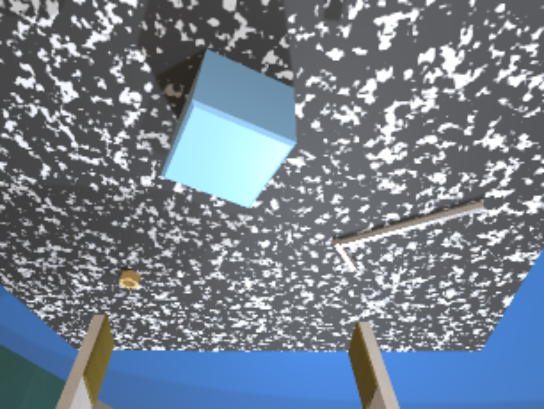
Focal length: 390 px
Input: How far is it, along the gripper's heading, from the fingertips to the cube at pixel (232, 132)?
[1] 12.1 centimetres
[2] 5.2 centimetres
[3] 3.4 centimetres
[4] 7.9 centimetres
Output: 3
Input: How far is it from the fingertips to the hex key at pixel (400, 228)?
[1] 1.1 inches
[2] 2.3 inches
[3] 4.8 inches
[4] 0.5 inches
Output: 3
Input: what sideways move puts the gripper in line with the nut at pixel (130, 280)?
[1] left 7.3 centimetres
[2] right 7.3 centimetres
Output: 1
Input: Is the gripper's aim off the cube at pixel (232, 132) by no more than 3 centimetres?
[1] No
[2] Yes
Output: 1
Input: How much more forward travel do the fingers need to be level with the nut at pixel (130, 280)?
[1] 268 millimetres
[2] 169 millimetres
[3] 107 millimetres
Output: 3
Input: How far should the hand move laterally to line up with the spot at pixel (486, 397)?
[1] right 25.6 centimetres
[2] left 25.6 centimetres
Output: 1
